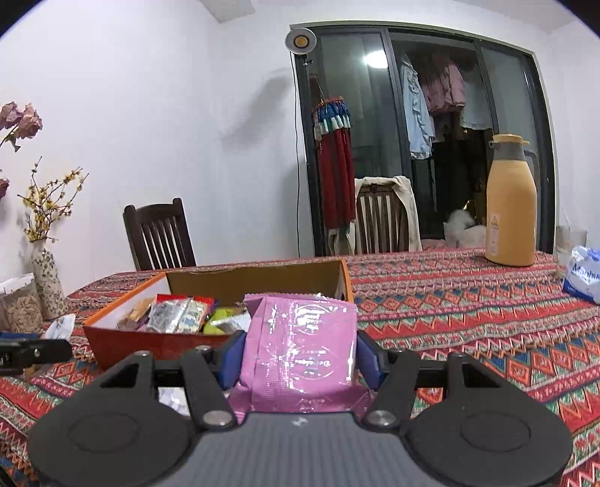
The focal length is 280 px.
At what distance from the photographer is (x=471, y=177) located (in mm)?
3201

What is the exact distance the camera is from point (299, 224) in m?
2.042

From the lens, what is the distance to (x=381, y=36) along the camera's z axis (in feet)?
5.339

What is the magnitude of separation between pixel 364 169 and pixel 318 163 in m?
0.579

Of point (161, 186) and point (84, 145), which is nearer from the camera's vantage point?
point (84, 145)

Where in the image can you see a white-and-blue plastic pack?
[583, 273]

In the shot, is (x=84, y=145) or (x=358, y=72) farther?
(x=358, y=72)

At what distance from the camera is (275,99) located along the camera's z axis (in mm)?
1791

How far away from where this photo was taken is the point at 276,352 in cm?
11.9

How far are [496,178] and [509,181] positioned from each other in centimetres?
3.8

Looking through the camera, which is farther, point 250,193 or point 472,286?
point 250,193

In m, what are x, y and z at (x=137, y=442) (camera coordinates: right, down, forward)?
(-0.033, 0.035, 0.041)

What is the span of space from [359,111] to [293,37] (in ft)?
2.745

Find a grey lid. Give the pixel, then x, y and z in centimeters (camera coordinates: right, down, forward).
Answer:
(508,150), at (48.2, -27.8, 47.0)

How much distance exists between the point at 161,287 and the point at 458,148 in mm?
3895

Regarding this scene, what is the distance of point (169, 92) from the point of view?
1130 mm

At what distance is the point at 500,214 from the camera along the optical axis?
0.518 meters

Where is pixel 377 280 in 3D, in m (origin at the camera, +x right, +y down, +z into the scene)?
(0.152, 0.021, 0.544)

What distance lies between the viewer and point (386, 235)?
1672 mm
